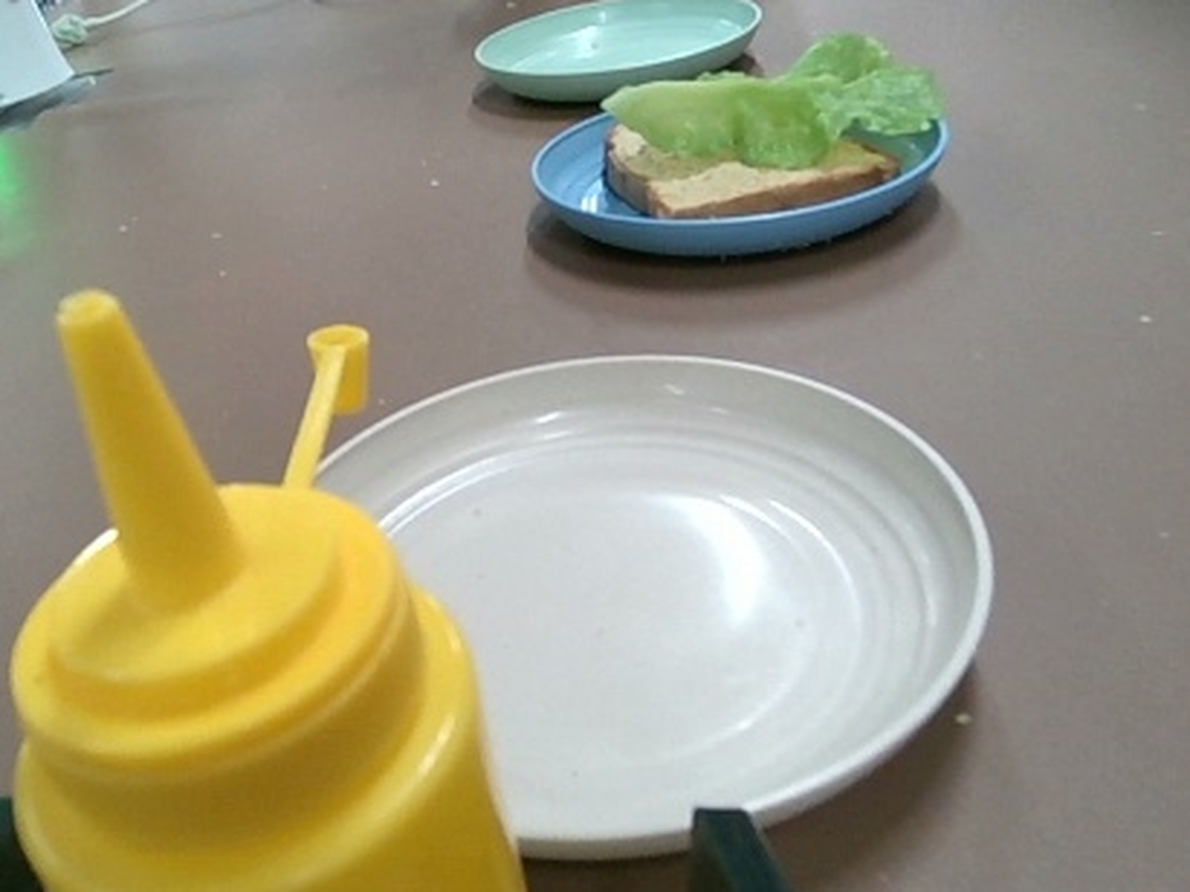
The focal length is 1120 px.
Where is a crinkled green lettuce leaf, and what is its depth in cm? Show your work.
Position in the image: (786, 120)
Edges: (649, 144), (929, 72)
Size in the image = √((929 - 649)² + (144 - 72)²) = 289 px
True size ≈ 14.6 cm
Depth = focal length × true size / size in the image = 1120 × 14.6 / 289 = 56.6 cm
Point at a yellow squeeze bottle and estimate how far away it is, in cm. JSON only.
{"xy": [259, 821], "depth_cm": 9.5}
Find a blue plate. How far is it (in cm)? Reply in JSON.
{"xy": [568, 169], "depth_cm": 58.5}
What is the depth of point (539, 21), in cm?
86.8
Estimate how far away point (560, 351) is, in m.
0.455
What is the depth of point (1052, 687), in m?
0.267
